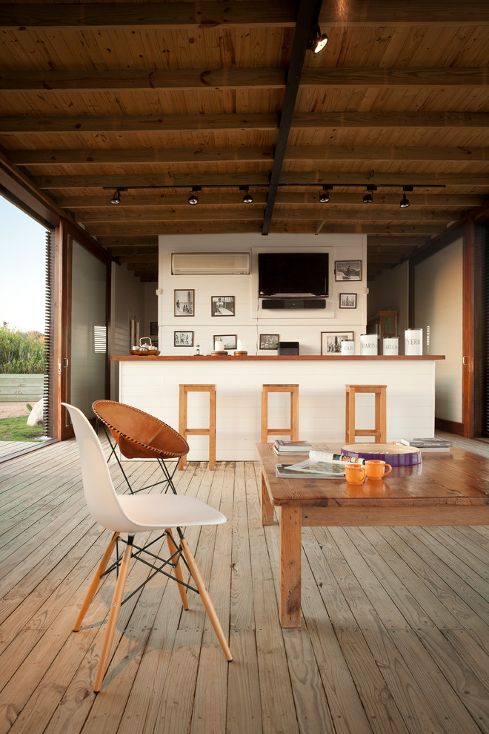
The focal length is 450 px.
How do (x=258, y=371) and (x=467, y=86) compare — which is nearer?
(x=467, y=86)

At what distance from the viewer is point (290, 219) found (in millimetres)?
6453

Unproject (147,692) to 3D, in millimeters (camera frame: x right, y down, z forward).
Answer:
(-266, 896, 1247)

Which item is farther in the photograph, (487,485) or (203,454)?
(203,454)

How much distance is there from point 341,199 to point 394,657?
18.4ft

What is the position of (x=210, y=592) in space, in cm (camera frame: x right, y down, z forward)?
(-14, 91, 183)

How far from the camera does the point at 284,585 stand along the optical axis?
155 centimetres

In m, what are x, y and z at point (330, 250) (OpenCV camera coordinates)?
(1.35, -1.83, 7.14)

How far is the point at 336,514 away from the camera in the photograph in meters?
1.56

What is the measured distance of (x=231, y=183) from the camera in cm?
539

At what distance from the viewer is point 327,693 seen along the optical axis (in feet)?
4.08

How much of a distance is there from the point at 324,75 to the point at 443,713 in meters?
3.99

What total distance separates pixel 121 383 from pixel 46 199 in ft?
8.57

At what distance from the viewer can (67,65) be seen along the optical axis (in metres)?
3.51

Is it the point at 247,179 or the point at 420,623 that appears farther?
the point at 247,179

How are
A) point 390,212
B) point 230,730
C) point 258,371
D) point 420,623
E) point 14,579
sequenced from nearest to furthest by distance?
point 230,730 → point 420,623 → point 14,579 → point 258,371 → point 390,212

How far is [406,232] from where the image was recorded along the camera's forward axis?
7125 mm

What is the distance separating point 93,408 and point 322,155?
406 cm

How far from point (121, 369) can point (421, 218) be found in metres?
4.75

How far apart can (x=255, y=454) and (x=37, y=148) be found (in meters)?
3.84

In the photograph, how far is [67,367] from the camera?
5.91 meters

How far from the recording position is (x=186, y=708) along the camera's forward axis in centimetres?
119

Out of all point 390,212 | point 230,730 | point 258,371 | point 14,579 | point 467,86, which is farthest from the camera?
point 390,212
